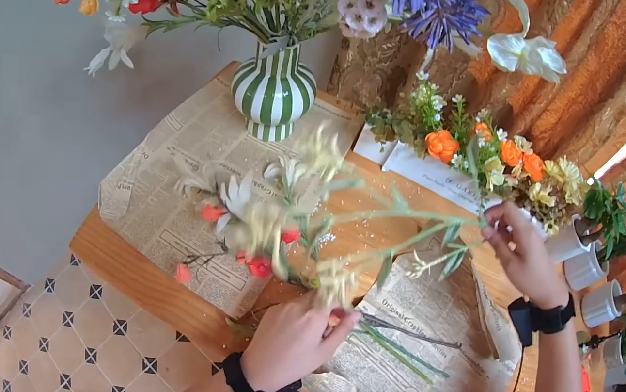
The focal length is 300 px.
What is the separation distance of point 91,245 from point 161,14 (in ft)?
1.240

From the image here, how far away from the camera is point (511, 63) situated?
22.7 centimetres

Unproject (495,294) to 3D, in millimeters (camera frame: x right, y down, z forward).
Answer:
(388, 202, 515)

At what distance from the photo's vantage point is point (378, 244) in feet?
1.648

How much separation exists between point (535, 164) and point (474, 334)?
1.126ft

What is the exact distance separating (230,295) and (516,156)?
555 mm

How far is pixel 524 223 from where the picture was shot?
11.59 inches

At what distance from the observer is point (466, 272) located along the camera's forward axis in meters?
0.472

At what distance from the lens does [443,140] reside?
0.493m

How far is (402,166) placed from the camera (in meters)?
0.571

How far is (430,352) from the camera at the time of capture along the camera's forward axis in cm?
41.3

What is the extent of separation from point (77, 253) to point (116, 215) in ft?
0.346

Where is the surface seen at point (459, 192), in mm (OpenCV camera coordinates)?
(305, -10, 564)

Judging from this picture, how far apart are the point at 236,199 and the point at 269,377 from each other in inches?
10.13

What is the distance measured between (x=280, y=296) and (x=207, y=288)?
11.0cm

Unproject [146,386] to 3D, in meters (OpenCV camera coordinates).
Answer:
(-0.663, 0.762, 0.866)

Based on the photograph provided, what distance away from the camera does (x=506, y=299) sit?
0.509 meters

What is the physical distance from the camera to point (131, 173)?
1.499ft
